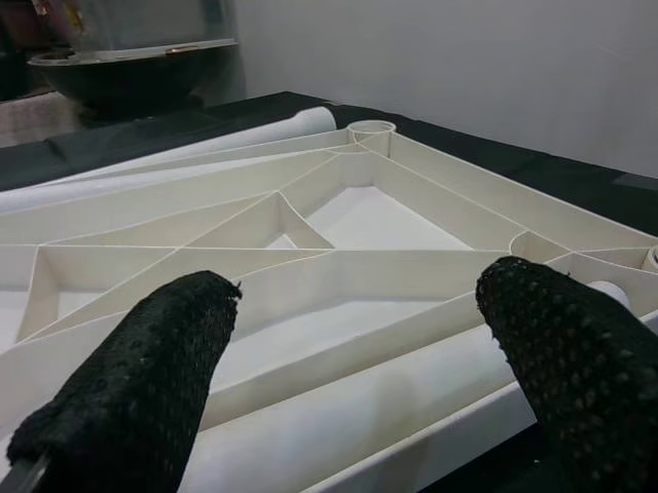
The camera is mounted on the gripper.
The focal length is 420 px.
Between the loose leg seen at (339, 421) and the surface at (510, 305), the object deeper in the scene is the loose leg seen at (339, 421).
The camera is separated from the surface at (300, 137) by 42.2 cm.
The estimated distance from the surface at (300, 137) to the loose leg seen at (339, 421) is 33.9 cm.
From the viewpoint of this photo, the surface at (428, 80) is 53.9 cm away.
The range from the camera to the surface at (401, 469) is 12.5 cm.
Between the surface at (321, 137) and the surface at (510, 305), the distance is 32.7 cm.
